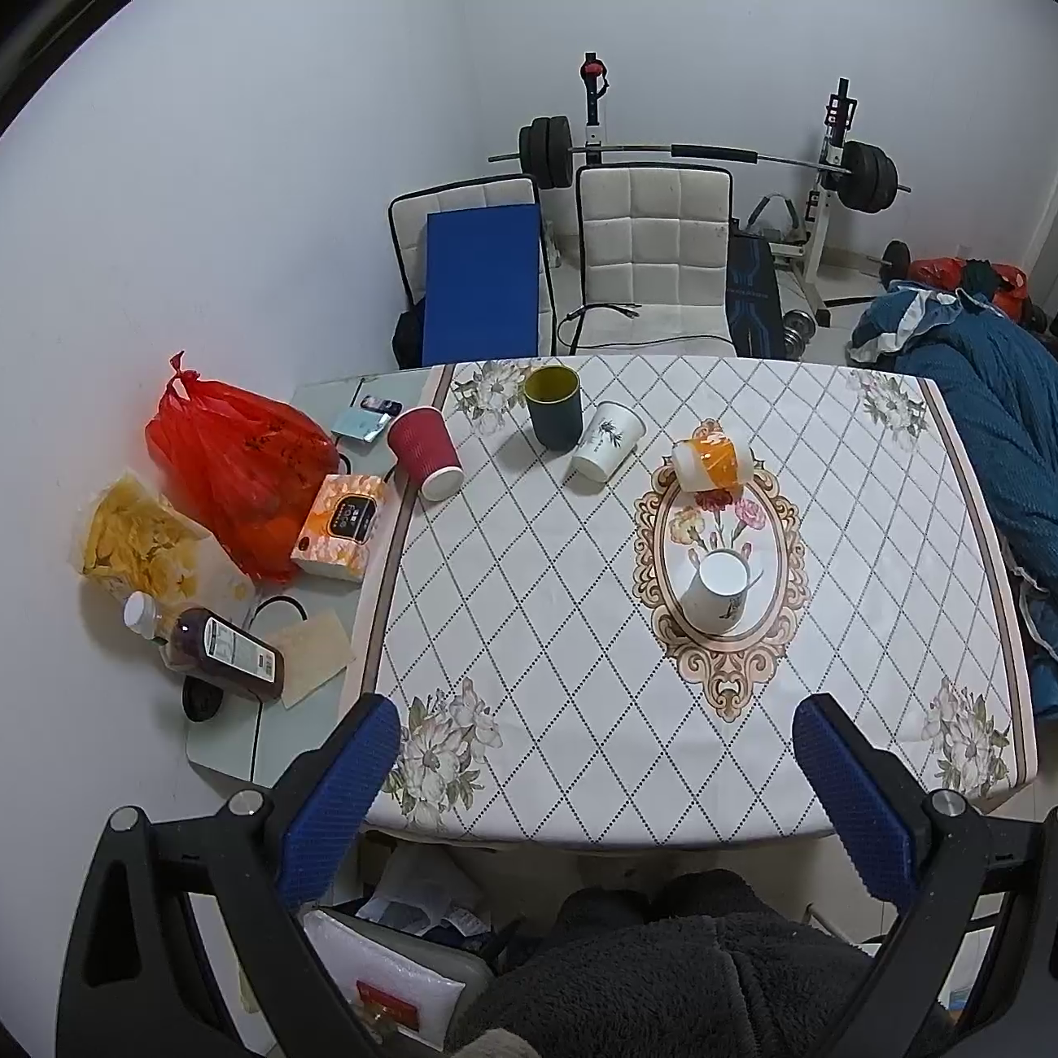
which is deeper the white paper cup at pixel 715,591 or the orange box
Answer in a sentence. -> I'd go with the orange box.
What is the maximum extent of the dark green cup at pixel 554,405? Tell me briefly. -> Around 11.9 centimetres, longest side.
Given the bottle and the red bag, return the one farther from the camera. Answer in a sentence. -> I think the red bag.
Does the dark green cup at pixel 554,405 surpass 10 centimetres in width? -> no
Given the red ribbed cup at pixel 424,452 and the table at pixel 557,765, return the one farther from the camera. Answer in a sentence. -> The red ribbed cup is farther.
